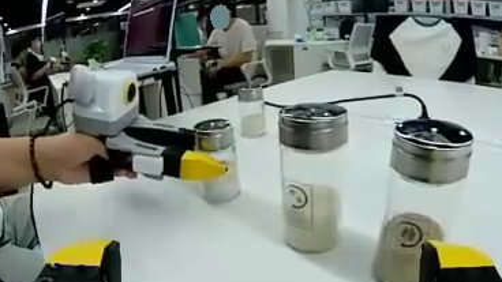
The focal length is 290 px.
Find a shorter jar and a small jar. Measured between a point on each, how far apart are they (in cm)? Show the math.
Shorter jar: pixel (250, 97), depth ≈ 49.0 cm
Small jar: pixel (314, 130), depth ≈ 19.8 cm
Difference across the image ≈ 7.7 cm
Depth difference = 49.0 − 19.8 = 29.2 cm
Straight-line distance = √(difference across the image² + depth difference²) = √(7.7² + 29.2²) = 30.2 cm
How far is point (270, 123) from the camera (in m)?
0.586
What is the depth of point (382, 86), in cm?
88.4
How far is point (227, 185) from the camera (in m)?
0.314
